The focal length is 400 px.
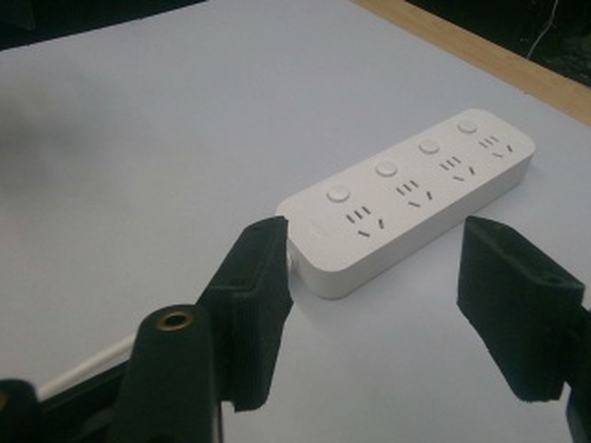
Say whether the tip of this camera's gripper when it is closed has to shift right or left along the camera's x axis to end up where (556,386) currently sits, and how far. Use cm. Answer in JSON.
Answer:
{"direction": "right", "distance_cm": 3.0}

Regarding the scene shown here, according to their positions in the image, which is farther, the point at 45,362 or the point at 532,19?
the point at 532,19

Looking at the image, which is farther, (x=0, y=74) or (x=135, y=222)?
(x=0, y=74)

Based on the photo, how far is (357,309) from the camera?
0.812 ft

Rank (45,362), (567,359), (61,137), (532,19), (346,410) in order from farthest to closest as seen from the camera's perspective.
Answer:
(532,19)
(61,137)
(45,362)
(346,410)
(567,359)

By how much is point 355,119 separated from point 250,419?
268 mm

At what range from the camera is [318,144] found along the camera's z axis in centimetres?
35.1

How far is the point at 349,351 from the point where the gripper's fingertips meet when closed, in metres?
0.138

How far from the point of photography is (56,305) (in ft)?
0.855

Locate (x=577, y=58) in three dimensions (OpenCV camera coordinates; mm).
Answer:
(1264, -735, 1684)

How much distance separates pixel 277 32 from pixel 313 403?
0.428 metres

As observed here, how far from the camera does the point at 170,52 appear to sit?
0.464 m

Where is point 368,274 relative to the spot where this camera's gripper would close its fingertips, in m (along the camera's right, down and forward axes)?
(0.028, 0.027, 0.139)

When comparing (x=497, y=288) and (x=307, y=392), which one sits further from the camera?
(x=307, y=392)

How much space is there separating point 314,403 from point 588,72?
2.014m

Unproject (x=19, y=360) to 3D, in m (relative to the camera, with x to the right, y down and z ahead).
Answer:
(-0.154, 0.078, 0.239)

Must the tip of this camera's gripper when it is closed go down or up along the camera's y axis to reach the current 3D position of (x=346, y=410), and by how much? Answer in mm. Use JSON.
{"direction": "down", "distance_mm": 94}

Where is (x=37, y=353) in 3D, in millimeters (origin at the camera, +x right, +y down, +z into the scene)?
(-146, 75, 241)

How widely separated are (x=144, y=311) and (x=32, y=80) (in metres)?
0.321

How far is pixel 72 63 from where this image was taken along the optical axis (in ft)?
1.490

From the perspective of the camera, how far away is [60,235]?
297mm

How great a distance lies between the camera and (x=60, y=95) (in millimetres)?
414

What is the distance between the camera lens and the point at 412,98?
0.388 metres

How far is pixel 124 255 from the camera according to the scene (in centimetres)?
28.3

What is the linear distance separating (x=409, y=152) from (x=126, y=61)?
337 mm

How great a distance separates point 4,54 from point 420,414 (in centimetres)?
54.6

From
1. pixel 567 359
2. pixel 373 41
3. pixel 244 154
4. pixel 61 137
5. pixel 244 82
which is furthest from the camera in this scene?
pixel 373 41
